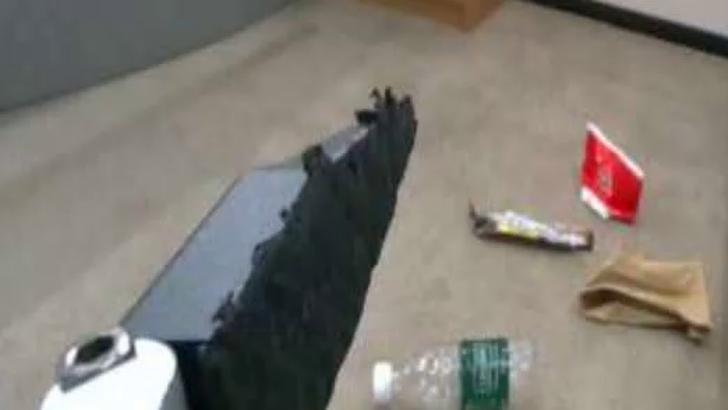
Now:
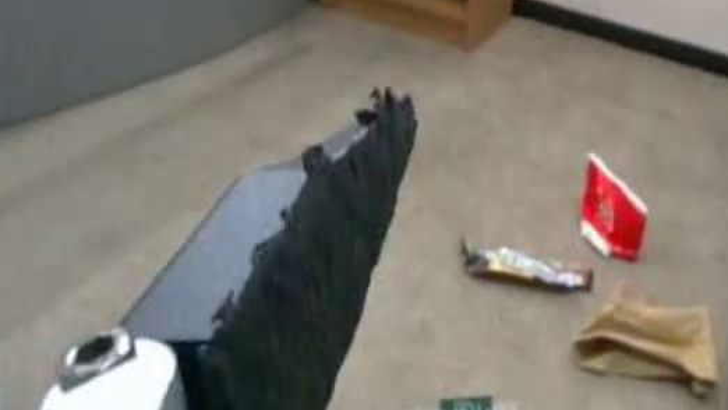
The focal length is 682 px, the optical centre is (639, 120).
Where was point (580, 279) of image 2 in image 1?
[582, 240]
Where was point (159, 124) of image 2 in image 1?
[177, 101]
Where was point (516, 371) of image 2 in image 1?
[526, 320]
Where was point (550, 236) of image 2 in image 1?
[552, 201]
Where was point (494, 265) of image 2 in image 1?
[501, 227]
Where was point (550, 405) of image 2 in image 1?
[557, 350]
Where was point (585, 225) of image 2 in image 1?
[585, 190]
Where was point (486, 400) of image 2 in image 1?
[502, 341]
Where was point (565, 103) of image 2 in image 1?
[562, 80]
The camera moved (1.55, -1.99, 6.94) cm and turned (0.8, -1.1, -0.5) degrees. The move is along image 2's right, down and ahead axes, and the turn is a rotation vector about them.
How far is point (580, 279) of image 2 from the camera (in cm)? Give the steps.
In image 1: (582, 240)
Lens distortion: small, but non-square pixels can throw off triangulation
Depth ≈ 102.0 cm
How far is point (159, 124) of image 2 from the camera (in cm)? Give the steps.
In image 1: (177, 101)
Lens distortion: small
Without the rotation = (177, 101) rotated by (-0.8, 1.1, 0.5) degrees = (196, 107)
Disparity in x = 196 - 159 = 37 px
Pixels from centre = 196 - 639 = -443 px
Depth = (focal length · move right - pixels from centre · move ahead) / disparity = (682 · 1.55 - (-443) · 6.94) / 37 = (1057.1 - (-3074.42)) / 37 = 4131.52 / 37 = 111.7 cm
